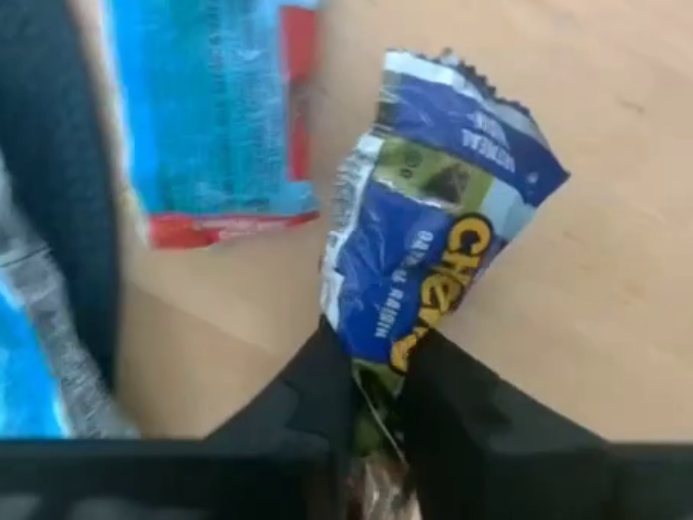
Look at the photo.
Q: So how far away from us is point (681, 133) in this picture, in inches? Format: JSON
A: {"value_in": 4.1}
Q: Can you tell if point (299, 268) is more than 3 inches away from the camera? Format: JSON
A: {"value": true}
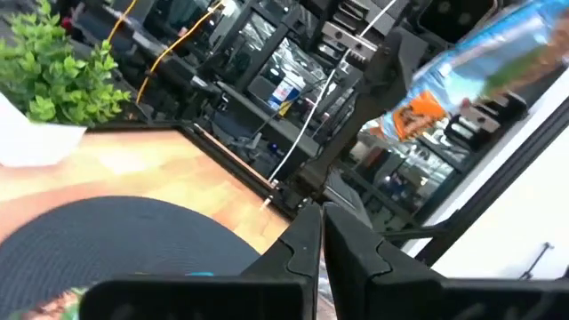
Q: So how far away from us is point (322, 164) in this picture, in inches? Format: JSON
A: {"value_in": 27.7}
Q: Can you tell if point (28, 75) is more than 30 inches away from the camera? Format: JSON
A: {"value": false}
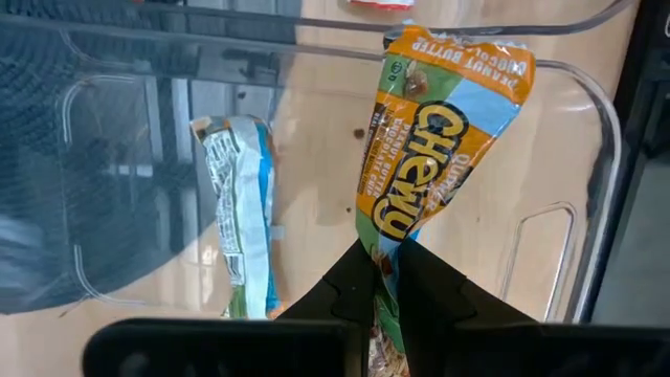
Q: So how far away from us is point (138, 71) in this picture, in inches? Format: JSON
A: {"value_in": 7.2}
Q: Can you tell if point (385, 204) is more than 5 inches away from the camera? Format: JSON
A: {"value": false}
